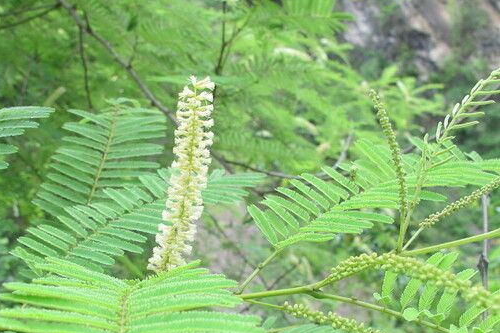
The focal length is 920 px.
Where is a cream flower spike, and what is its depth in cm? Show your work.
Location: (186, 176)
Endpoints: (168, 268), (204, 78)
Size in the image = sqrt((204 - 168)**2 + (268 - 78)**2) = 193 px
True size ~ 7.0 cm
Depth = focal length * true size / size in the image = 920 * 7.0 / 193 = 33.4 cm
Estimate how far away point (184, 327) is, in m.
0.236
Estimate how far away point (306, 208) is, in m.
0.344
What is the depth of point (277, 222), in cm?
34.1
